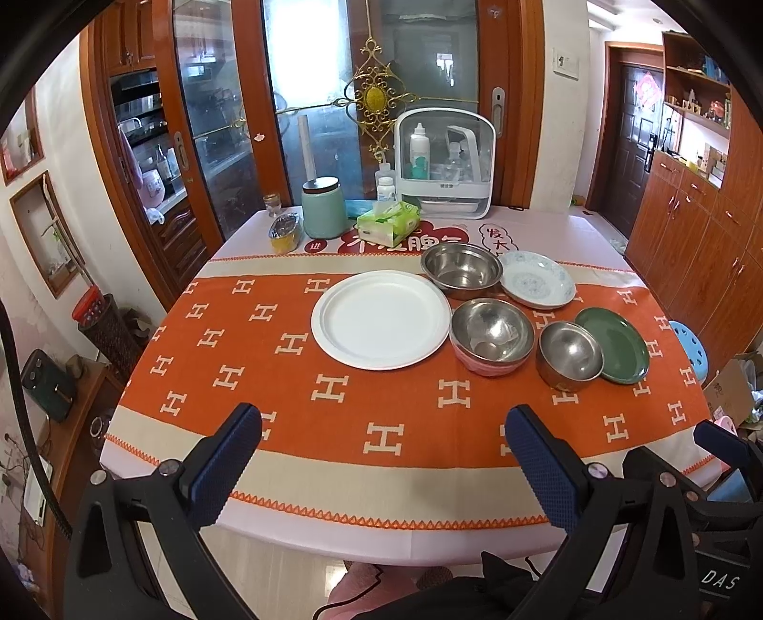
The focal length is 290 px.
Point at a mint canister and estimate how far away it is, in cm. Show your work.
Position in the image: (324, 211)
Endpoints: (302, 213), (345, 203)
Size in pixels = √((345 - 302)² + (213 - 203)²) = 44 px
True size ≈ 10.4 cm
Distance = focal length · true size / size in pixels = 290 · 10.4 / 44 = 68.5 cm
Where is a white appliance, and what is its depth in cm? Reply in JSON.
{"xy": [465, 197], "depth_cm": 68.3}
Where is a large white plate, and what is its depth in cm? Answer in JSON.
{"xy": [377, 319], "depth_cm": 48.8}
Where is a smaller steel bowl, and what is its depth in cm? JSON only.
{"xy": [462, 270], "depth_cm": 56.2}
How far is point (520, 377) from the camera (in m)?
0.393
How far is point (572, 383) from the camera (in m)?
0.323
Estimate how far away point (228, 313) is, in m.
0.526
